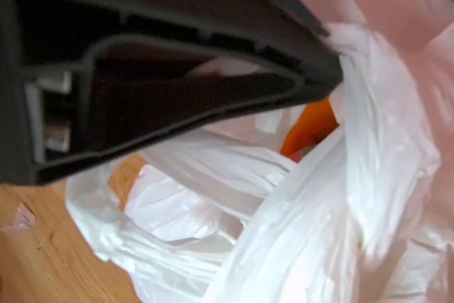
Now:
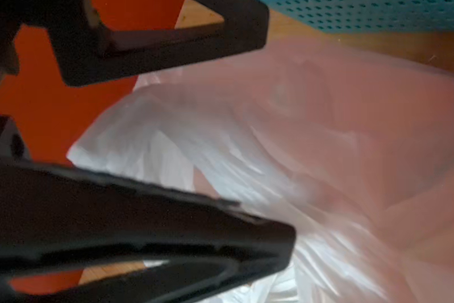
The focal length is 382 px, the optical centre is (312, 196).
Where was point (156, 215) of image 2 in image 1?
moved
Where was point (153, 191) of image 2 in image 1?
moved
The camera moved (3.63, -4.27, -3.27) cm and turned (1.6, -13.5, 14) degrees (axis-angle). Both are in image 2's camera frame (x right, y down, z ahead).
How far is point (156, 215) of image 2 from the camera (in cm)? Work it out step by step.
Same point in image 1: it moved, so can't triangulate
Estimated depth ≈ 6.8 cm
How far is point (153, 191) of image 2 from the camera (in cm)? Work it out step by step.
Same point in image 1: it moved, so can't triangulate
Estimated depth ≈ 6.9 cm
